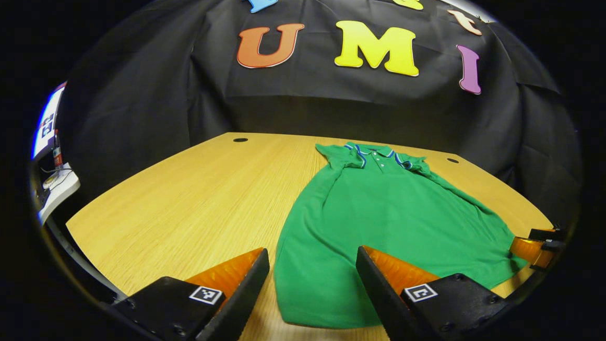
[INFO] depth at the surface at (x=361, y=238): 181 millimeters
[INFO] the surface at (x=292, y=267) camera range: 143 millimeters
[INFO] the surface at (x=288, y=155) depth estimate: 442 millimeters
